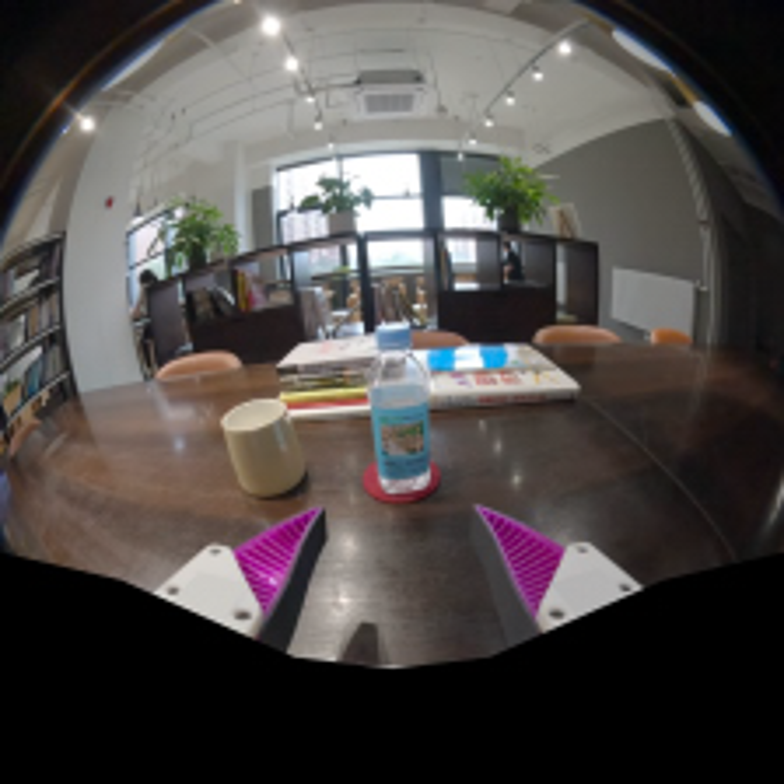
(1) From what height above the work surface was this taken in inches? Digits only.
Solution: 9.1
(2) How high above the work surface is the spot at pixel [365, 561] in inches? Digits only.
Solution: 0.0
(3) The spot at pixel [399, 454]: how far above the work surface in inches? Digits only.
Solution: 2.2
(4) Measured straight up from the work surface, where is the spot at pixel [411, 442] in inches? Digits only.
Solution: 2.7
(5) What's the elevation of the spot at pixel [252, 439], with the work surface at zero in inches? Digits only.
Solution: 3.1
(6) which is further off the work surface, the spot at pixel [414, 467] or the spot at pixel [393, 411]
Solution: spot at pixel [393, 411]
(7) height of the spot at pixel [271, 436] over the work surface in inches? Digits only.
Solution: 2.9
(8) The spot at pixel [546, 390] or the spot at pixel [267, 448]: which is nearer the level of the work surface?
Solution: spot at pixel [546, 390]
